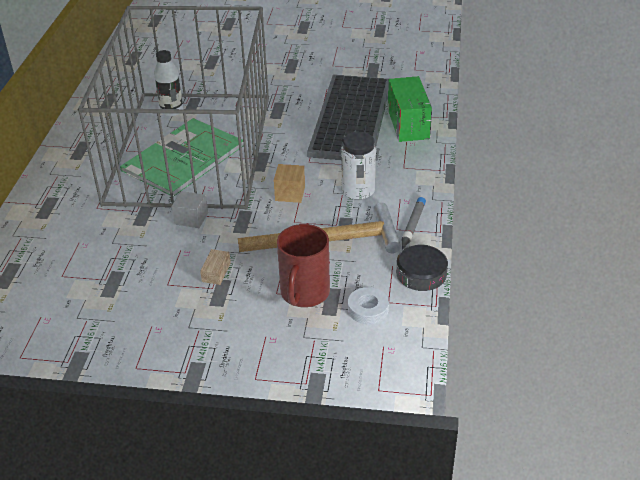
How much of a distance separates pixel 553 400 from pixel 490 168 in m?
0.899

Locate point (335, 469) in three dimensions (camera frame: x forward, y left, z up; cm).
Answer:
(118.1, -2.0, -29.9)

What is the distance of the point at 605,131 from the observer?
2.904 m

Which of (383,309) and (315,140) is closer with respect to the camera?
(383,309)

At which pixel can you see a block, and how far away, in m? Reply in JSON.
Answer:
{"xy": [289, 183], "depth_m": 1.660}

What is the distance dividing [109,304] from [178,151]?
420mm

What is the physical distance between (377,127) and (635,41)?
1891 mm

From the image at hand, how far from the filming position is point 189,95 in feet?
6.455

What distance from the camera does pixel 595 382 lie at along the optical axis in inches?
83.67

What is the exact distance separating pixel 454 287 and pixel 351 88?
681mm

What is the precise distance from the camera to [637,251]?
246.8 centimetres

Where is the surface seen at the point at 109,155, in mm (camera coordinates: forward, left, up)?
(1731, 401, 161)

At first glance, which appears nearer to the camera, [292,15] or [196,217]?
[196,217]

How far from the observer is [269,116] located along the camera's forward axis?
6.266 ft

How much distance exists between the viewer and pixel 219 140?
1.825 meters

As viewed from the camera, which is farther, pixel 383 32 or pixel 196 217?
pixel 383 32

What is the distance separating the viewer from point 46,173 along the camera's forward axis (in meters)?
1.774

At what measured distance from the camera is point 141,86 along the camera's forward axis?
6.434 feet
